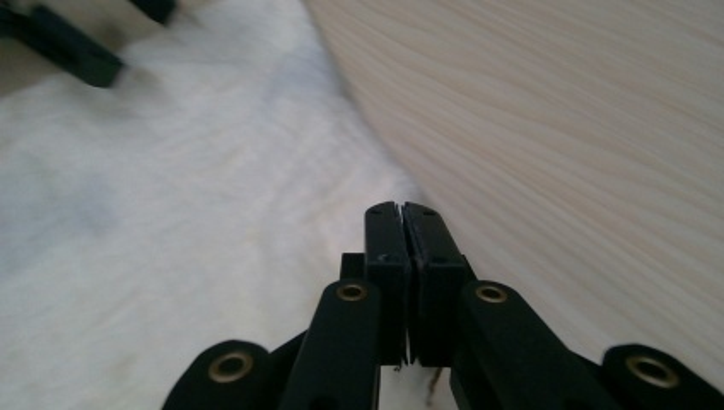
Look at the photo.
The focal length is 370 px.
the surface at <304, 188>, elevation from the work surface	0.0 cm
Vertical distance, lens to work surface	14.3 cm
